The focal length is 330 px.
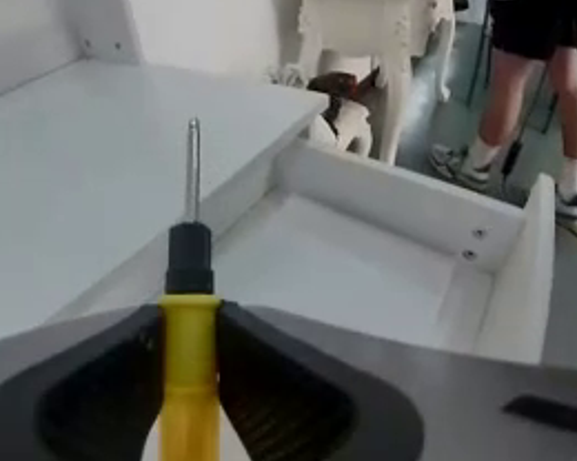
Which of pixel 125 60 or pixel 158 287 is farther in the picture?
pixel 125 60

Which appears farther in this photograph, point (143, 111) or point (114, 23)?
point (114, 23)

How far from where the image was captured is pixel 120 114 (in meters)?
0.368

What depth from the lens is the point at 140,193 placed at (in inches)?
10.18

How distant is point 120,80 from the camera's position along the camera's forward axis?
45.7 cm

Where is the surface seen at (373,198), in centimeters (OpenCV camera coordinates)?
(9.3, -3.3, 37.8)

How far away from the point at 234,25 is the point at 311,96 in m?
0.774

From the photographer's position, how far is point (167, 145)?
0.311 m

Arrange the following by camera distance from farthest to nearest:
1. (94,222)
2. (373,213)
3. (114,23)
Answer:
(114,23) → (373,213) → (94,222)

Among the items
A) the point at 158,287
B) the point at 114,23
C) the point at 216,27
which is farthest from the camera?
the point at 216,27

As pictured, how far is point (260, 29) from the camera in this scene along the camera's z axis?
1048 mm

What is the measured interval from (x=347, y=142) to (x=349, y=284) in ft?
2.475

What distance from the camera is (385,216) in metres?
0.383

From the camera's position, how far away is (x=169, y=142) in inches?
12.40

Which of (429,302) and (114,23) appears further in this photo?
(114,23)

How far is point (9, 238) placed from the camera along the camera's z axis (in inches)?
8.54

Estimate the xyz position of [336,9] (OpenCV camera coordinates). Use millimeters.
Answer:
(196, -701, 972)

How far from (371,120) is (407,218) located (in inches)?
61.57

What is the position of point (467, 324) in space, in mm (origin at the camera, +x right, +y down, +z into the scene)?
(168, 91, 324)

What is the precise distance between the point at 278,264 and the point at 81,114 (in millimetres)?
327

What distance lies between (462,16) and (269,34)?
3.225 meters

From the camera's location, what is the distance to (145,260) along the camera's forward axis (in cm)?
22.6

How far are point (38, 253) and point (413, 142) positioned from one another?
5.409 ft
